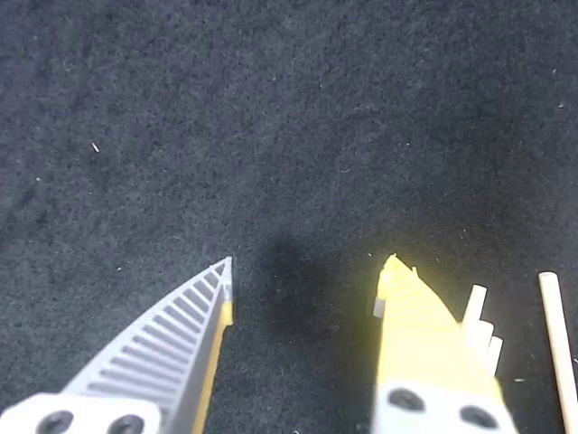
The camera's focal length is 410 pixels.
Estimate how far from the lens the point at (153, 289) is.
14.3 centimeters
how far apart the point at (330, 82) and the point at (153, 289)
9.4 centimeters
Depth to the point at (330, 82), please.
14.1 centimeters
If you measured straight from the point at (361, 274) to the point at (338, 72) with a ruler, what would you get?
7.1 centimeters
